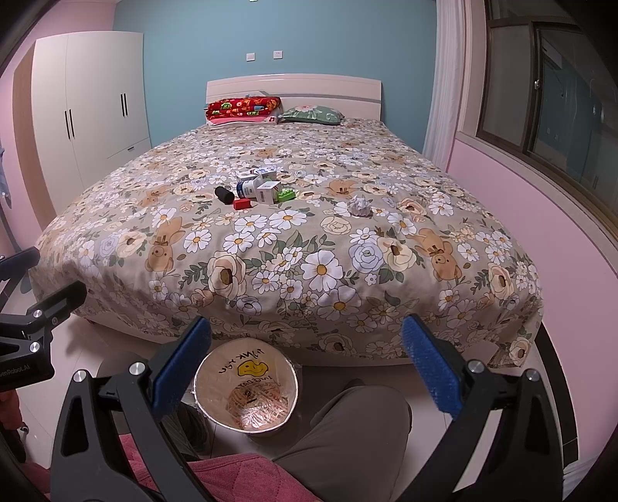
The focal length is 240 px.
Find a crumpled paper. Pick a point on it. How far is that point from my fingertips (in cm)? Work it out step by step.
Where the fingertips would meet: at (308, 318), depth ≈ 12.9 cm
Crumpled paper: at (360, 205), depth ≈ 52.7 cm
Ahead = object depth − fingertip depth = 52.7 − 12.9 = 39.8 cm
Right of the fingertips ≈ 12.3 cm
Down from the fingertips ≈ -14.6 cm
Total distance = √(ahead² + right² + down²) = √(39.8² + 12.3² + (-14.6)²) = 44.1 cm
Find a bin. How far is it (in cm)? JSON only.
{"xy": [246, 390], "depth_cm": 68.2}
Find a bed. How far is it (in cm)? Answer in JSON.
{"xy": [309, 270], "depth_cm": 43.0}
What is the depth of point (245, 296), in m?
0.436
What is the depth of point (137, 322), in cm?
51.7
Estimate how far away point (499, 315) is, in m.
0.414
